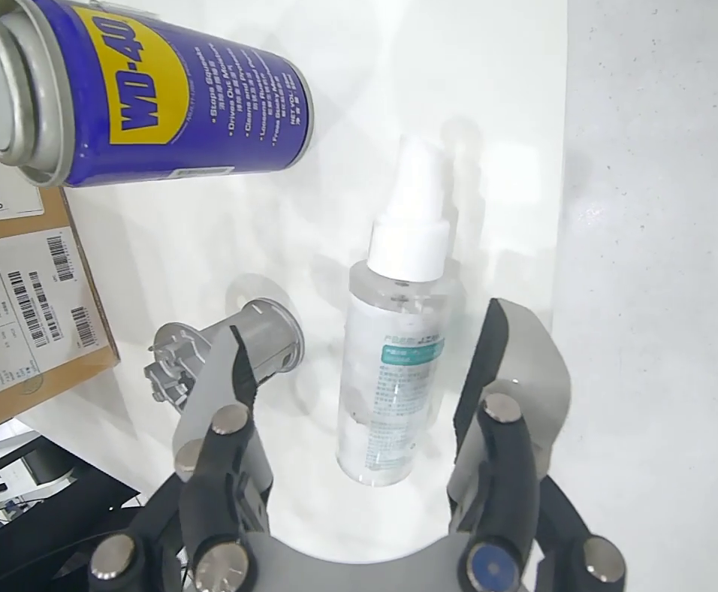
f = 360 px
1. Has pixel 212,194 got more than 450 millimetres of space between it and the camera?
no
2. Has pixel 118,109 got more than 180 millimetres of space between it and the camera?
no
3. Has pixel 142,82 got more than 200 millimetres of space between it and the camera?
no
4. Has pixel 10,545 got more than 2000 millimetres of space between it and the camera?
no
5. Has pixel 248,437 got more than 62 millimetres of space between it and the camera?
yes
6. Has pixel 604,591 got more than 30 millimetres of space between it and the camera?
yes
